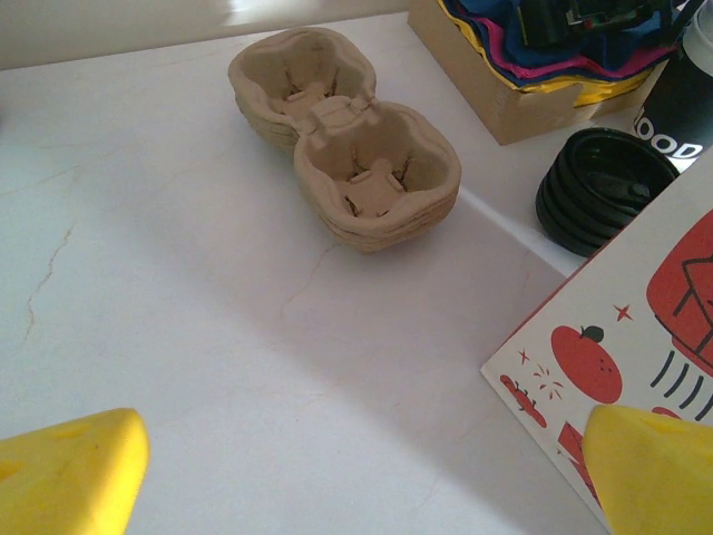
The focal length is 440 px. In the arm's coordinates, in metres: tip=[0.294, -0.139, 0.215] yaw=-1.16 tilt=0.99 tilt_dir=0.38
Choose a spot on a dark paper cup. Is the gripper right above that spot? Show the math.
Dark paper cup: pixel (675, 106)
Where the gripper would land: (351, 494)
Offset right in the picture ~ 0.262 m
Offset up in the picture ~ 0.272 m
Picture right, in the arm's axes = (cos(yaw), sin(yaw)) = (cos(-1.16), sin(-1.16)) = (0.399, -0.917)
Picture up, in the arm's axes = (-sin(yaw), cos(yaw)) = (0.917, 0.399)
Move = offset right * picture right + offset up * picture up = 0.262 * (0.399, -0.917) + 0.272 * (0.917, 0.399) = (0.354, -0.132) m
Target = tip + move = (0.294, -0.139) + (0.354, -0.132) = (0.648, -0.271) m
Distance to move = sqrt(0.354**2 + (-0.132)**2) = 0.378 m
Lined up (within 0.02 m)? 0.378 >= 0.02, so no
